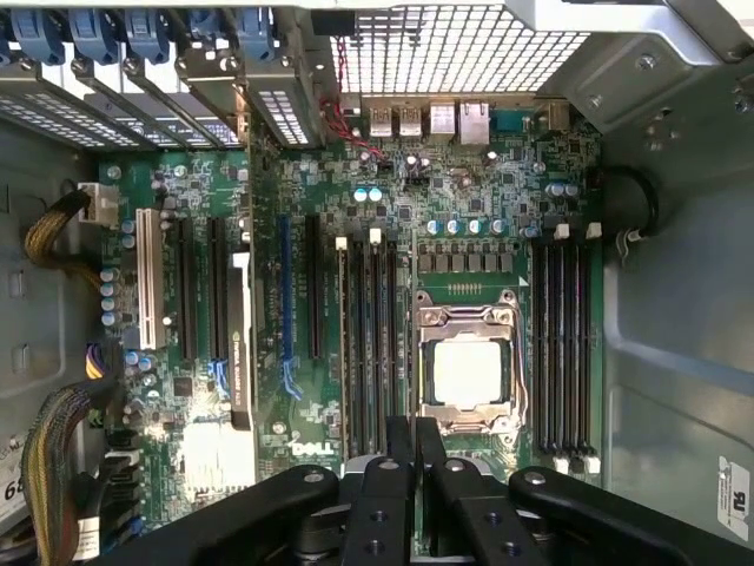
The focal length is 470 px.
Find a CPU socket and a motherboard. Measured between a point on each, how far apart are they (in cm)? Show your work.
CPU socket: at (473, 386), depth ≈ 29.5 cm
Motherboard: at (297, 297), depth ≈ 29.7 cm
Difference across the image ≈ 12.5 cm
Depth difference = 29.7 − 29.5 = 0.2 cm
Distance = √(difference across the image² + depth difference²) = √(12.5² + 0.2²) = 12.5 cm
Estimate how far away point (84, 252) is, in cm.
28.0
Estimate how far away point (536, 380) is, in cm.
29.9
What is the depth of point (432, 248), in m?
0.298
